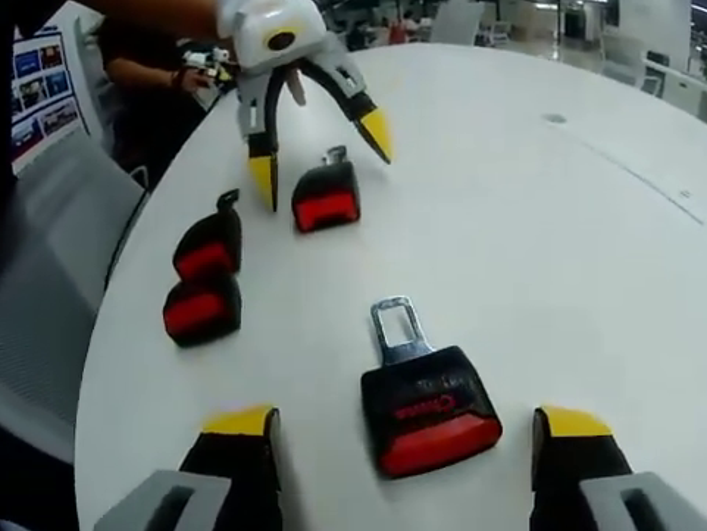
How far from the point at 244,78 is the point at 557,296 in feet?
0.992

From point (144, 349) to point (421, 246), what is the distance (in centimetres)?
22.9

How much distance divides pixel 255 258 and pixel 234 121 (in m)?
0.624

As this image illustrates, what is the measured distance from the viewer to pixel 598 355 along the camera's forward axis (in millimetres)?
121

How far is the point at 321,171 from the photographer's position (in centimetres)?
26.1

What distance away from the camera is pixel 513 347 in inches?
5.52

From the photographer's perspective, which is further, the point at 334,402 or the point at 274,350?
the point at 274,350

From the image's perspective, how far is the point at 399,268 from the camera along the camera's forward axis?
20.0 cm

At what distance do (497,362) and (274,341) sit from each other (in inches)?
5.00

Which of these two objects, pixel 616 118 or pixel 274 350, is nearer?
pixel 274 350

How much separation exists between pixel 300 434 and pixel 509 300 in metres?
0.135

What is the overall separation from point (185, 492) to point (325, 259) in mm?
180

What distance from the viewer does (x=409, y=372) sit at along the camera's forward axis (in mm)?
120

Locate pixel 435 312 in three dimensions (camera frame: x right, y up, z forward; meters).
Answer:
(0.046, -0.026, 0.169)

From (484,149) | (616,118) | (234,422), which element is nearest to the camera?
(234,422)

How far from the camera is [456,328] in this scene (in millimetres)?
158

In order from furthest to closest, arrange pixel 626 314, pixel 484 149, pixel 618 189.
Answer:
pixel 484 149, pixel 618 189, pixel 626 314

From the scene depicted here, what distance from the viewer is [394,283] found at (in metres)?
0.192

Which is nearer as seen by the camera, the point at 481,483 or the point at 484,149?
the point at 481,483

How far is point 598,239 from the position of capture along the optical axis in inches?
6.90

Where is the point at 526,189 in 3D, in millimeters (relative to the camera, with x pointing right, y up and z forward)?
(148, 69, 234)

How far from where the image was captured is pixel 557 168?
250 millimetres

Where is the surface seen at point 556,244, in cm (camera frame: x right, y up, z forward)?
(13.9, 1.6, 18.2)
